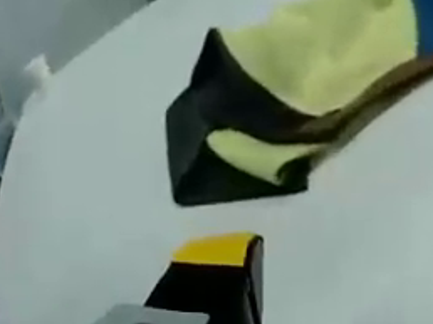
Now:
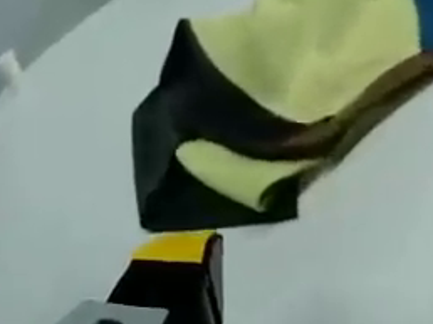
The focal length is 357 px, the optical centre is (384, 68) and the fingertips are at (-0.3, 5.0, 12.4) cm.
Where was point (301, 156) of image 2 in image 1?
[311, 141]
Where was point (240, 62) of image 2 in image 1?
[263, 65]
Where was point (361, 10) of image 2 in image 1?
[367, 21]
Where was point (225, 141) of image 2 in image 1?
[249, 130]
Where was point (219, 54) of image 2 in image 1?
[244, 58]
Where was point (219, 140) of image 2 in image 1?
[243, 129]
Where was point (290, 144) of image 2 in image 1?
[303, 131]
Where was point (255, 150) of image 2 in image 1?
[274, 136]
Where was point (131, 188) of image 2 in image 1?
[165, 173]
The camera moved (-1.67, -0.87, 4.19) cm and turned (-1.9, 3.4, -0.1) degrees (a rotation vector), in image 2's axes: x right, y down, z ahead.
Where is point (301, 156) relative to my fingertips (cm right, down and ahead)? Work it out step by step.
In image 1: (311, 141)
Lens distortion: too large to triangulate
Estimated depth ≈ 20.3 cm
Right of the camera ≈ -4.9 cm
Down from the camera ≈ 5.3 cm
From the fingertips = (right, down, depth) − fingertips = (-4.9, 5.3, 20.3) − (-0.3, 5.0, 12.4) = (-4.6, 0.3, 7.9) cm
Between the fingers? no
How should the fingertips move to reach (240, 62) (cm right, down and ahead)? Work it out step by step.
In image 1: (263, 65)
Lens distortion: small
With the camera's turn undone = (263, 65) rotated by (1.9, -3.4, 0.1) degrees = (239, 53)
Parallax in y = 53 − 62 = -9 px, too small to triangulate
Estimated depth ≈ 23.7 cm
Right of the camera ≈ -10.1 cm
Down from the camera ≈ -0.4 cm
From the fingertips = (right, down, depth) − fingertips = (-10.1, -0.4, 23.7) − (-0.3, 5.0, 12.4) = (-9.8, -5.4, 11.3) cm
Between the fingers? no
